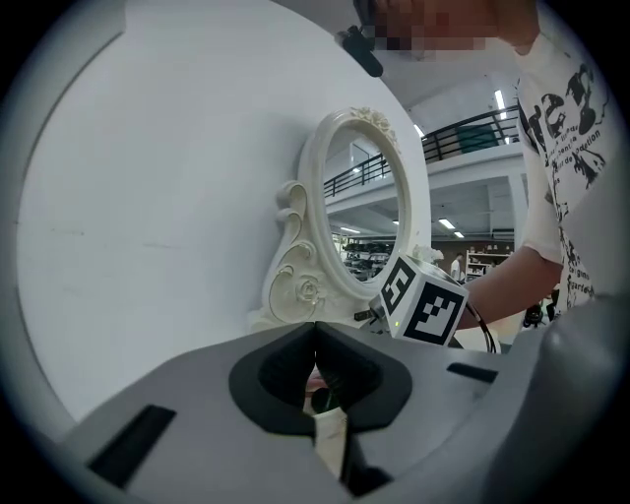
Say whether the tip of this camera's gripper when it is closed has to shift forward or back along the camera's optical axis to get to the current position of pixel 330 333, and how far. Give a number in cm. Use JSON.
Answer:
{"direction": "back", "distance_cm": 2.3}

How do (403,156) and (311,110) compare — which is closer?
(311,110)

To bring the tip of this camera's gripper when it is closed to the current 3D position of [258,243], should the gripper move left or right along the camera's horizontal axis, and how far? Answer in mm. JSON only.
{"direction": "left", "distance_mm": 136}

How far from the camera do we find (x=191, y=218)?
259 millimetres

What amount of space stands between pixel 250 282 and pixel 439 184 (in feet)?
10.846

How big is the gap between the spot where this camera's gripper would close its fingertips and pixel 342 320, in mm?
331

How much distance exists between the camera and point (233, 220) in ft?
0.993

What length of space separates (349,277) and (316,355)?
31.0 cm

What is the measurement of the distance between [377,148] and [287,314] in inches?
28.17

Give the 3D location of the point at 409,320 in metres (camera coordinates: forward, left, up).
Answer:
(0.107, -0.080, -0.060)

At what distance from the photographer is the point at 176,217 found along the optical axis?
0.244 metres

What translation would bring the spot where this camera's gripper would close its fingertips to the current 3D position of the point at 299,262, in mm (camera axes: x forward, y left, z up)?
(220, 40, 25)

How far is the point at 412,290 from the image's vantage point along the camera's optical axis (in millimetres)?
110

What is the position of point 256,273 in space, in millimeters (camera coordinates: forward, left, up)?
(328, 133, -54)

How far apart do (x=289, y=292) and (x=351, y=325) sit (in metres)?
0.203

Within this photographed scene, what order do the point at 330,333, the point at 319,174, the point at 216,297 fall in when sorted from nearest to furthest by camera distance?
1. the point at 330,333
2. the point at 216,297
3. the point at 319,174

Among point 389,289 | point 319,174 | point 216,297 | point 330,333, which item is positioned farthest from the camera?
point 319,174

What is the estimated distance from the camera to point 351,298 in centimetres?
41.8

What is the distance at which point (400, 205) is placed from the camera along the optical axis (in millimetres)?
635

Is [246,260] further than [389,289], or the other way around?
[246,260]

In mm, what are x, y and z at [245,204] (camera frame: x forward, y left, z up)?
(313, 155, 103)

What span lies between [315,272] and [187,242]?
0.293 metres

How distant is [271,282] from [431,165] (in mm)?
3402

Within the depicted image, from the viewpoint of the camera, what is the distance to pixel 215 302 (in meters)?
0.287

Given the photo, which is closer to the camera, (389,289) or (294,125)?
(389,289)

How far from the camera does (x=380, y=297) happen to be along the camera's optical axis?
0.169m

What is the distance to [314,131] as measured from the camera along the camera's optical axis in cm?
33.3
